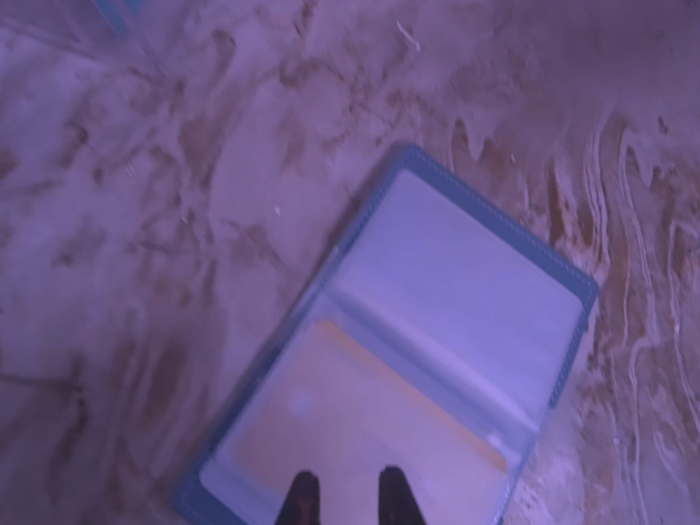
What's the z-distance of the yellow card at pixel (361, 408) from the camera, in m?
~0.172 meters.
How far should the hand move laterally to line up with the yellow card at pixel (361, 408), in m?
0.006 meters to the right.
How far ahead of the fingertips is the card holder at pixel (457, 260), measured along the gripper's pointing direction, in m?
~0.108 meters.
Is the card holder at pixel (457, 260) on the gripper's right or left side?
Right.
